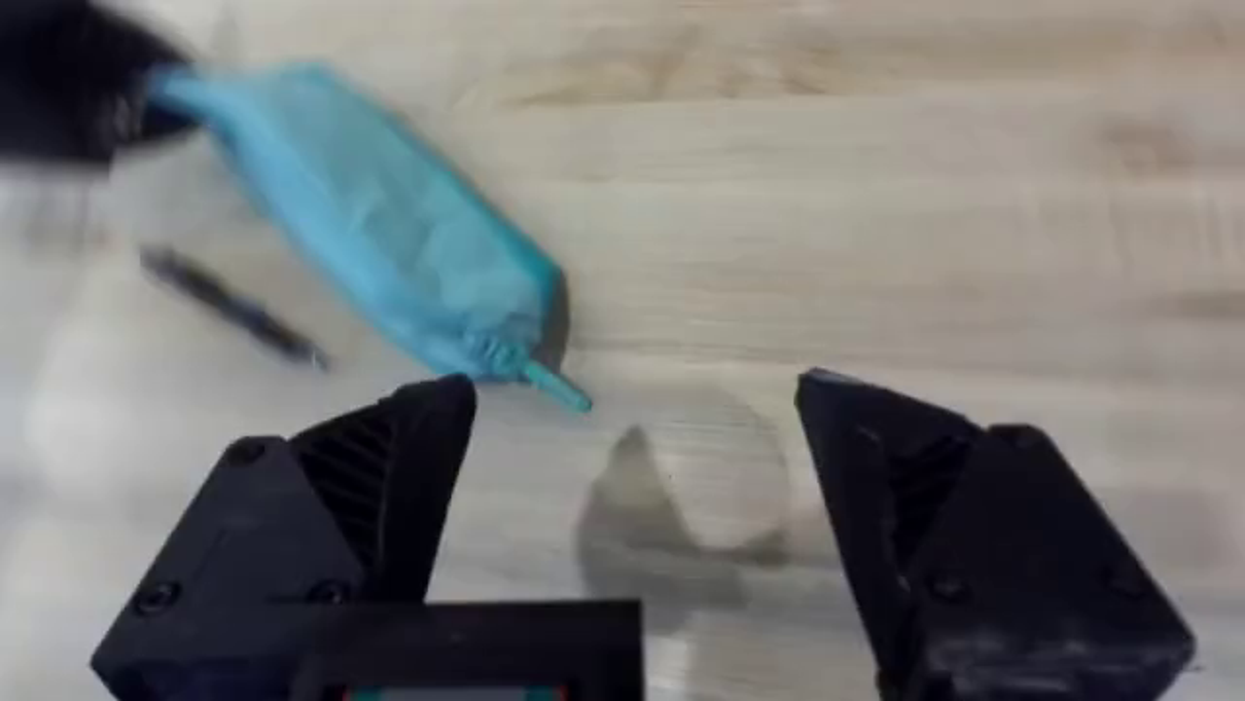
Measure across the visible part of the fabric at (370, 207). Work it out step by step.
Real size ≈ 22.7 cm
Endpoints: (228, 76), (588, 407)
Size in pixels = √((588 - 228)² + (407 - 76)²) = 489 px
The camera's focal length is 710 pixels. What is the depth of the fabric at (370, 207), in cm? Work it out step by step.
Distance from the camera = focal length × real size / size in pixels = 710 × 22.7 / 489 = 33.0 cm
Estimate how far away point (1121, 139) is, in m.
0.31
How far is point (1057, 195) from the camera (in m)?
0.32
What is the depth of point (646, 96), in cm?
37.5
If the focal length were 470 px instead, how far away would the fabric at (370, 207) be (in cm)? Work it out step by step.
Distance from the camera = focal length × real size / size in pixels = 470 × 22.7 / 489 = 21.8 cm
